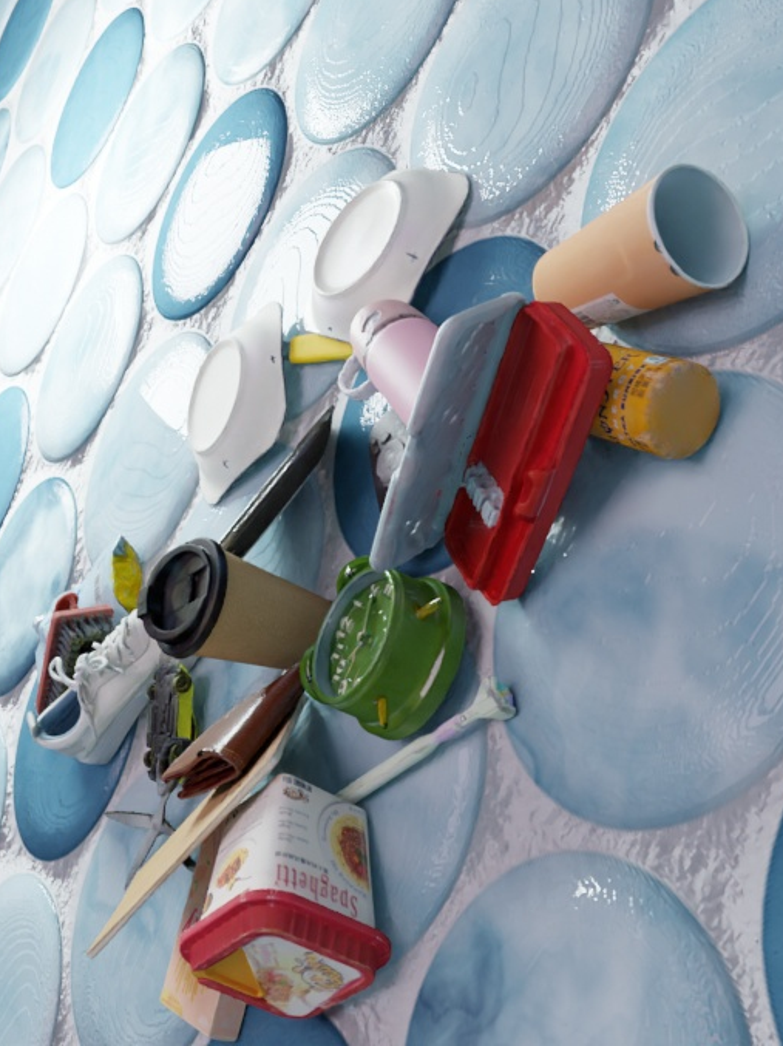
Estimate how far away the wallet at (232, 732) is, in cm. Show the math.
Edge pixels: (178, 795), (302, 686)
True size across the line of sight: about 12.5 cm
Size in the image = sqrt((302 - 178)^2 + (795 - 686)^2) = 165 px
Focal length: about 1420 px
Distance = focal length * true size / size in the image = 1420 * 12.5 / 165 = 107.6 cm
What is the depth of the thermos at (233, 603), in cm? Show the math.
Edge pixels: (149, 576), (303, 655)
True size across the line of sight: about 13.1 cm
Size in the image = sqrt((303 - 149)^2 + (655 - 576)^2) = 173 px
Distance = focal length * true size / size in the image = 1420 * 13.1 / 173 = 107.5 cm
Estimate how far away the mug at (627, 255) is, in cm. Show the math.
Edge pixels: (536, 300), (715, 177)
True size across the line of sight: about 13.6 cm
Size in the image = sqrt((715 - 536)^2 + (300 - 177)^2) = 217 px
Distance = focal length * true size / size in the image = 1420 * 13.6 / 217 = 89.0 cm
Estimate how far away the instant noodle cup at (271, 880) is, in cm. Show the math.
Edge pixels: (287, 773), (287, 1017)
True size across the line of sight: about 16.4 cm
Size in the image = 1017 - 773 = 244 px
Distance = focal length * true size / size in the image = 1420 * 16.4 / 244 = 95.4 cm
